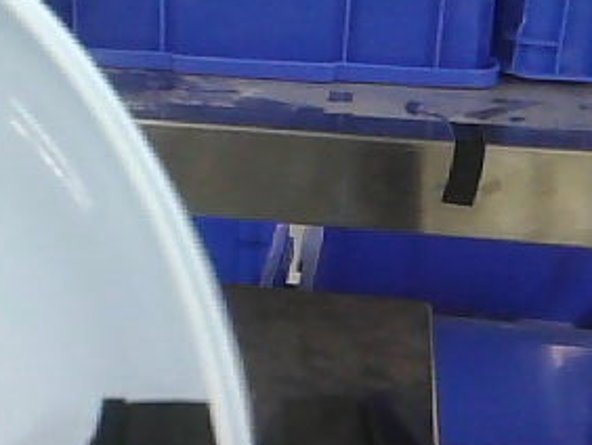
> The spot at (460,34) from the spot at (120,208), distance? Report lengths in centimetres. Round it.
65 centimetres
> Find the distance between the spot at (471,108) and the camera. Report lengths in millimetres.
682 millimetres
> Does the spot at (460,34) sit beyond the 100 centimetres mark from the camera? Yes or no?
no
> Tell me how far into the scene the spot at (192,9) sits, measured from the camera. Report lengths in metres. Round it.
0.76 metres
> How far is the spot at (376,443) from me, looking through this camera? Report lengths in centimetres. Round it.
10 centimetres
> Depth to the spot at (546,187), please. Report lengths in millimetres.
595 millimetres
